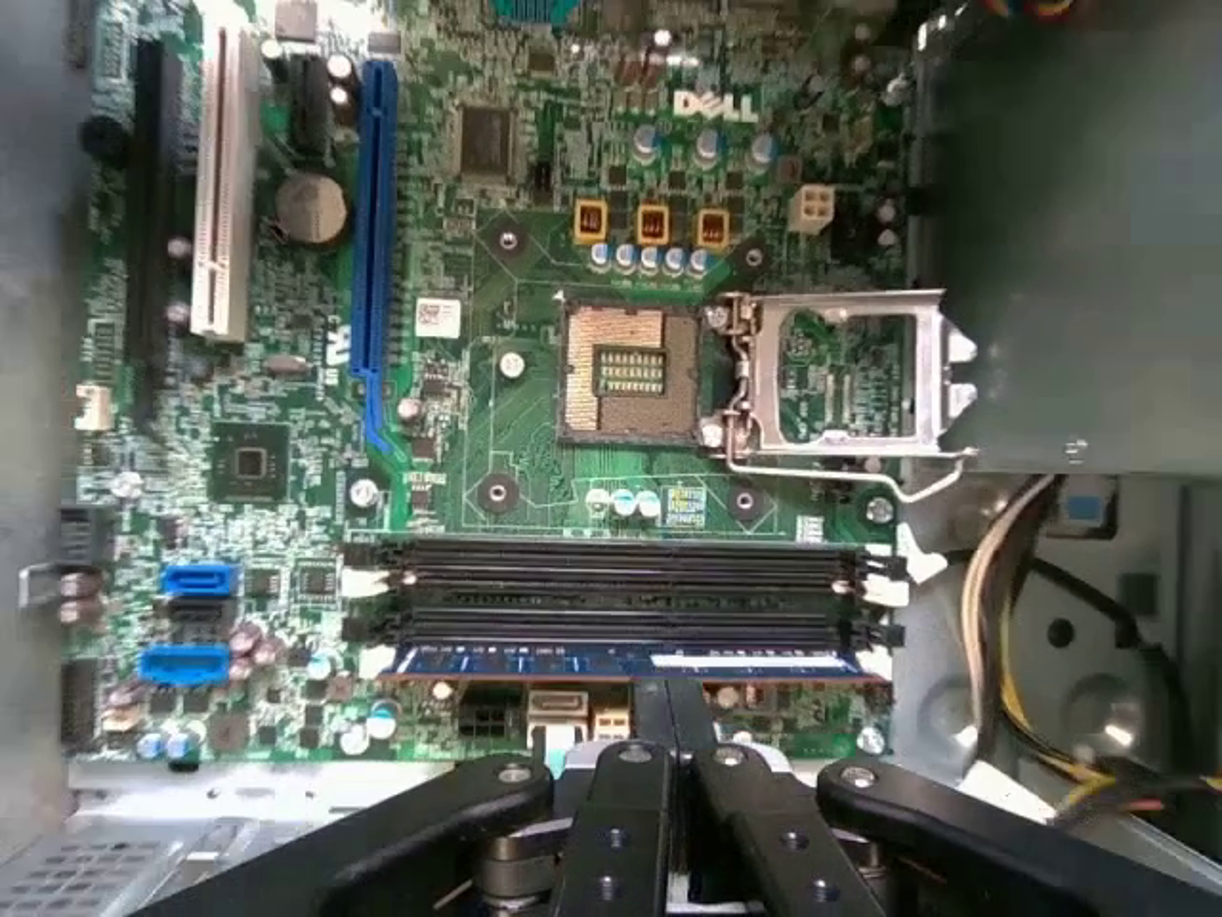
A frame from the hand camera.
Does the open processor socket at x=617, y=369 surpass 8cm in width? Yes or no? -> No
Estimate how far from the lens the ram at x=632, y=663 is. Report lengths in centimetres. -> Approx. 21.0cm
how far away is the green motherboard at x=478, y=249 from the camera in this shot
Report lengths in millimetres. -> Approx. 224mm
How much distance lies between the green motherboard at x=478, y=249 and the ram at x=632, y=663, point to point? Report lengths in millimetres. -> Approx. 129mm
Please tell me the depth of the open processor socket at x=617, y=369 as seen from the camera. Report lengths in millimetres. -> Approx. 227mm
